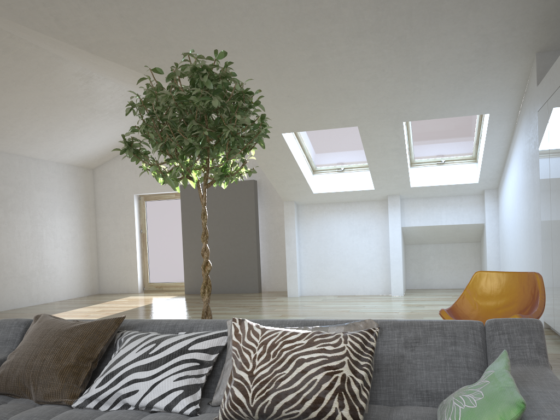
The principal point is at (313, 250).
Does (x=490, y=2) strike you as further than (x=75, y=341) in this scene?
Yes

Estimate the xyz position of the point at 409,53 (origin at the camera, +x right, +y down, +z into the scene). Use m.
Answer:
(1.01, -2.07, 5.09)

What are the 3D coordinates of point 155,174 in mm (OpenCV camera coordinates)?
(-823, -396, 2528)

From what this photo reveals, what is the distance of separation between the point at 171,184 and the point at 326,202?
630cm

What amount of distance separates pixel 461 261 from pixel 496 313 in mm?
5458

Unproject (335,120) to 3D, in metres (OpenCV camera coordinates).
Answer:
(0.28, -1.68, 6.29)

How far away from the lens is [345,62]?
5273 millimetres

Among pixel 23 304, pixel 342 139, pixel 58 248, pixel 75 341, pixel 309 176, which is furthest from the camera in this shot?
pixel 58 248

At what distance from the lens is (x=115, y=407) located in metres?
1.85

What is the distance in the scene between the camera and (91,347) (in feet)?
6.72

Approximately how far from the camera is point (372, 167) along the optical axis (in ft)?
24.3

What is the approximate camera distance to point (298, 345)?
5.43 feet

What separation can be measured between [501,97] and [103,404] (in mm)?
5426

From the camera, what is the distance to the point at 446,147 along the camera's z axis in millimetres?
7467

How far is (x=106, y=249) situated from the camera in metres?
10.8

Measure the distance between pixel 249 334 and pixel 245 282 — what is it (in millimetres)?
7993

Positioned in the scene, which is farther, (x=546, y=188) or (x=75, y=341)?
(x=546, y=188)

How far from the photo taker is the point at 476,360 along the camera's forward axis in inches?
71.5

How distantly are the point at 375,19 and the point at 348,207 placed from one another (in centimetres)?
416

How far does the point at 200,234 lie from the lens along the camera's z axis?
388 inches

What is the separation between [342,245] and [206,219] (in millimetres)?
6137

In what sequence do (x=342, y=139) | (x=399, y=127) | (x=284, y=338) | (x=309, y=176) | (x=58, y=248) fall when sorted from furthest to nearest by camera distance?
(x=58, y=248) > (x=309, y=176) > (x=342, y=139) > (x=399, y=127) > (x=284, y=338)

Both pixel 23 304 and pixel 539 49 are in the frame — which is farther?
pixel 23 304
